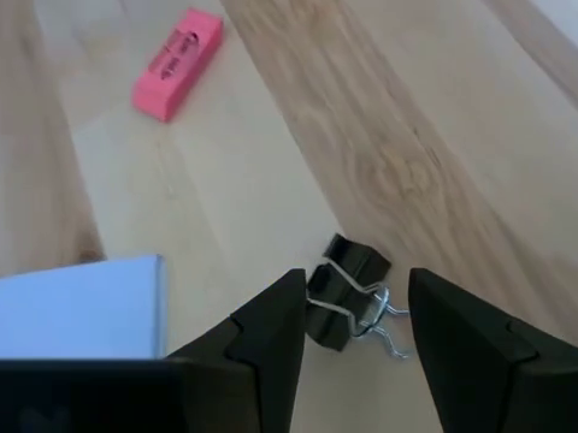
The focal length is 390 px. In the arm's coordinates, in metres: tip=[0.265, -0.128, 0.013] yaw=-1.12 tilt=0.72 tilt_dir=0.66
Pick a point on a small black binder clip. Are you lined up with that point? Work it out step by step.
Small black binder clip: pixel (343, 292)
Where the gripper would land if lowered vertically: (363, 293)
Error right in the picture ≈ -0.005 m
Error up in the picture ≈ 0.000 m
Picture right, in the arm's axes = (cos(yaw), sin(yaw)) = (cos(-1.12), sin(-1.12)) = (0.436, -0.900)
Picture up, in the arm's axes = (-sin(yaw), cos(yaw)) = (0.900, 0.436)
Move = error right · picture right + error up · picture up = -0.005 · (0.436, -0.900) + 0.000 · (0.900, 0.436) = (-0.002, 0.005) m
Target = tip + move = (0.265, -0.128) + (-0.002, 0.005) = (0.263, -0.123) m
Distance to move = √((-0.002)² + 0.005²) = 0.005 m
Lined up (within 0.02 m)? 0.005 < 0.02, so yes
